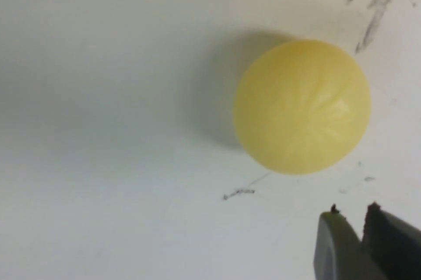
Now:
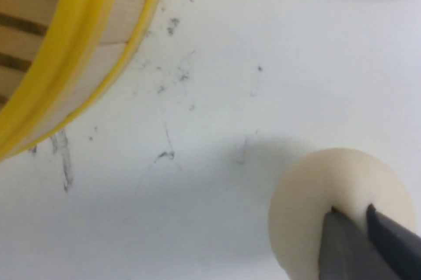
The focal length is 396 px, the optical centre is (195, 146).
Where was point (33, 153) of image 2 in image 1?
[348, 0]
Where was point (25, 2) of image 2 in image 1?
out of view
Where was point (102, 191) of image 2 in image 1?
[392, 61]
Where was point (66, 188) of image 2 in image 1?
[358, 49]
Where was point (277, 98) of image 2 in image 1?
out of view
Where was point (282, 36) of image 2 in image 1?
out of view
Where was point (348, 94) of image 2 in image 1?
out of view
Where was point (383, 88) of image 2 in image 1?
out of view
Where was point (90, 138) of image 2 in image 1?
[414, 4]
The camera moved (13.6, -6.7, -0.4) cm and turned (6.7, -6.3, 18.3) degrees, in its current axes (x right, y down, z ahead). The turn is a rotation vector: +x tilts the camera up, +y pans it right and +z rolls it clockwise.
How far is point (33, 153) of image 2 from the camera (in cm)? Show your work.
Match in image 1: (348, 0)
Lens distortion: small
Without the rotation = (348, 0) rotated by (-6.7, 6.3, -18.3) degrees = (344, -2)
Parallax in x = 344 - 33 = 311 px
Pixels from centre = 344 - 195 = 149 px
Depth = (focal length * move right - pixels from centre * move ahead) / parallax = (396 * 13.6 - 149 * (-0.4)) / 311 = (5385.6 - (-59.6)) / 311 = 5445.2 / 311 = 17.5 cm
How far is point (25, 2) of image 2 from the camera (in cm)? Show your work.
Match in image 1: out of view, so can't triangulate
Depth by eye: about 12.5 cm
